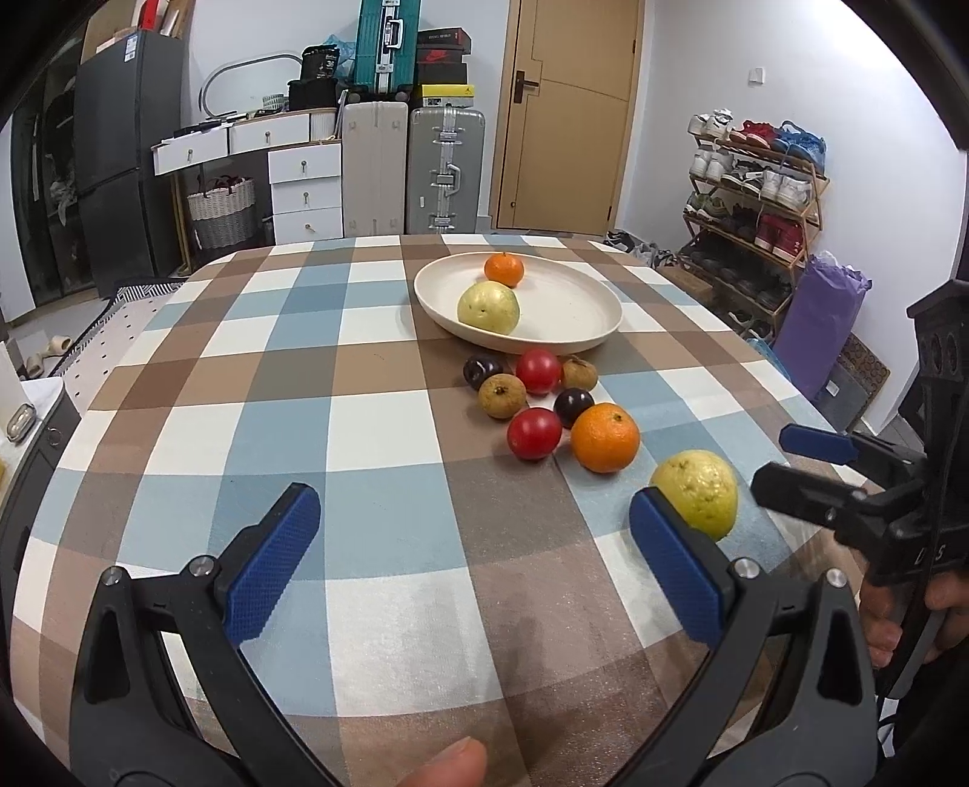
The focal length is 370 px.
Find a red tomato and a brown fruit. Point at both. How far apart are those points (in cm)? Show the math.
Red tomato: pixel (533, 430), depth ≈ 24.1 cm
Brown fruit: pixel (502, 397), depth ≈ 27.0 cm
Difference across the image ≈ 2.7 cm
Depth difference = 27.0 − 24.1 = 2.9 cm
Total distance = √(difference across the image² + depth difference²) = √(2.7² + 2.9²) = 4.0 cm
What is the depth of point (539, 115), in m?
2.120
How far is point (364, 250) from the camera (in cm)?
57.6
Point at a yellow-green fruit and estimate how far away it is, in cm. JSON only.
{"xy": [697, 482], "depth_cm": 17.8}
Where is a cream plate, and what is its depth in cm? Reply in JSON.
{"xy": [570, 312], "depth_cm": 43.9}
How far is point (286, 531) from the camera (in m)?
0.084
